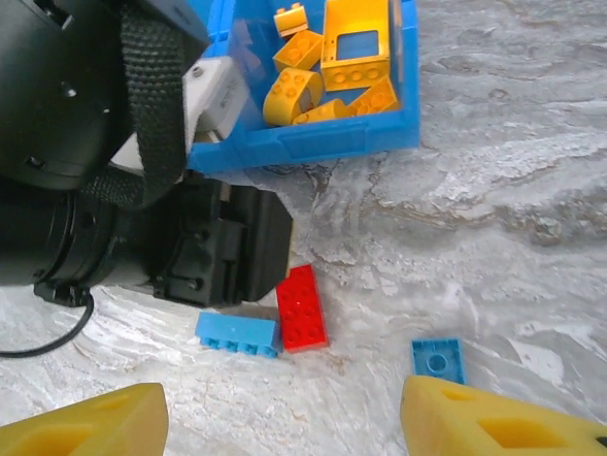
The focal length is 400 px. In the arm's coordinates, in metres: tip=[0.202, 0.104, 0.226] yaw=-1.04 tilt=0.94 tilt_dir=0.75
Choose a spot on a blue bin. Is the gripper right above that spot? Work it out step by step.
Blue bin: pixel (243, 34)
Spot straight below the gripper: (370, 430)
Gap right in the image ≈ -0.065 m
Gap up in the image ≈ 0.312 m
Image right, in the arm's axes = (cos(yaw), sin(yaw)) = (cos(-1.04), sin(-1.04)) = (0.506, -0.862)
Image up, in the arm's axes = (-sin(yaw), cos(yaw)) = (0.862, 0.506)
Move = gap right * image right + gap up * image up = -0.065 * (0.506, -0.862) + 0.312 * (0.862, 0.506) = (0.236, 0.214) m
Goal = tip + move = (0.202, 0.104) + (0.236, 0.214) = (0.438, 0.318) m
Distance to move = sqrt(0.236^2 + 0.214^2) = 0.319 m
Lined up (within 0.02 m)? 0.319 >= 0.02, so no
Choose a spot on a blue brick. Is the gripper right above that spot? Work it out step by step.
Blue brick: pixel (436, 356)
Spot straight below the gripper: (370, 430)
Gap right in the image ≈ 0.049 m
Gap up in the image ≈ 0.043 m
Image right, in the arm's axes = (cos(yaw), sin(yaw)) = (cos(-1.04), sin(-1.04)) = (0.506, -0.862)
Image up, in the arm's axes = (-sin(yaw), cos(yaw)) = (0.862, 0.506)
Move = gap right * image right + gap up * image up = 0.049 * (0.506, -0.862) + 0.043 * (0.862, 0.506) = (0.062, -0.020) m
Goal = tip + move = (0.202, 0.104) + (0.062, -0.020) = (0.264, 0.084) m
Distance to move = sqrt(0.062^2 + (-0.020)^2) = 0.065 m
Lined up (within 0.02 m)? 0.065 >= 0.02, so no
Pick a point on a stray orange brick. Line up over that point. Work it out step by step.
Stray orange brick: pixel (301, 54)
Spot straight below the gripper: (370, 430)
Gap right in the image ≈ -0.029 m
Gap up in the image ≈ 0.358 m
Image right, in the arm's axes = (cos(yaw), sin(yaw)) = (cos(-1.04), sin(-1.04)) = (0.506, -0.862)
Image up, in the arm's axes = (-sin(yaw), cos(yaw)) = (0.862, 0.506)
Move = gap right * image right + gap up * image up = -0.029 * (0.506, -0.862) + 0.358 * (0.862, 0.506) = (0.294, 0.206) m
Goal = tip + move = (0.202, 0.104) + (0.294, 0.206) = (0.496, 0.310) m
Distance to move = sqrt(0.294^2 + 0.206^2) = 0.359 m
Lined up before moving (within 0.02 m)? 0.359 >= 0.02, so no
